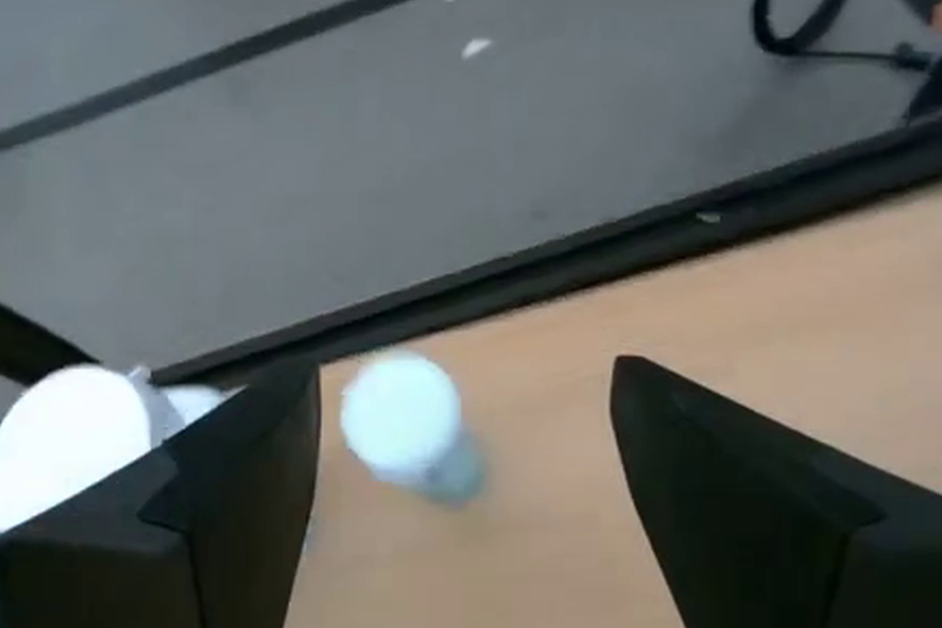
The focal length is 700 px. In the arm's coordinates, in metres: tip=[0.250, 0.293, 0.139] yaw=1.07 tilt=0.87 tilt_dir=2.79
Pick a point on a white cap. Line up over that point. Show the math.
White cap: at (399, 413)
Where the gripper would land: (498, 509)
Error right in the image ≈ -0.017 m
Error up in the image ≈ 0.010 m
Image right, in the arm's axes = (cos(yaw), sin(yaw)) = (cos(1.07), sin(1.07)) = (0.480, 0.877)
Image up, in the arm's axes = (-sin(yaw), cos(yaw)) = (-0.877, 0.480)
Move = error right × image right + error up × image up = -0.017 × (0.480, 0.877) + 0.010 × (-0.877, 0.480) = (-0.017, -0.010) m
Target = tip + move = (0.250, 0.293) + (-0.017, -0.010) = (0.233, 0.283) m
Distance to move = √((-0.017)² + (-0.010)²) = 0.01972 m
Already lined up (within 0.02 m)? 0.01972 < 0.02, so yes
